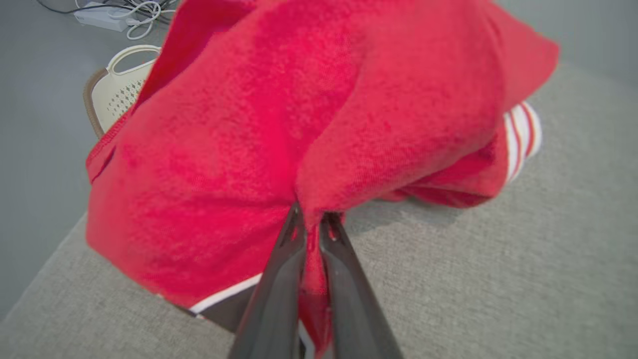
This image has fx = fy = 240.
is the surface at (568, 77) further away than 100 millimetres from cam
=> Yes
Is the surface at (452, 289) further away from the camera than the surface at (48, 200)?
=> No
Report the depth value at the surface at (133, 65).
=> 526 millimetres
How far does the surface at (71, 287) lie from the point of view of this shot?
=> 113 millimetres
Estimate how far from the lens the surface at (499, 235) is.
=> 118 millimetres
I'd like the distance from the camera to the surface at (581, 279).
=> 108 millimetres
